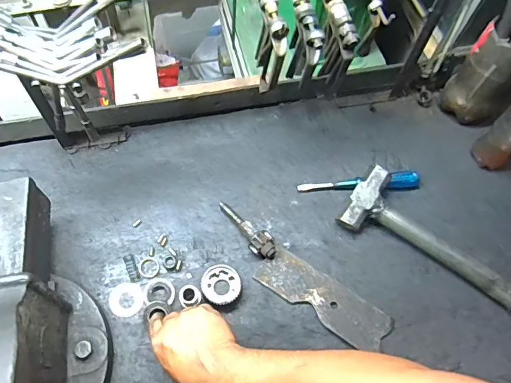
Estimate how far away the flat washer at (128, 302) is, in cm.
66.6
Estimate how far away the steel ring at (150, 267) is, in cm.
69.0
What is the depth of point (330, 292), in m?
0.64
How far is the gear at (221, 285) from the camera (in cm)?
65.4
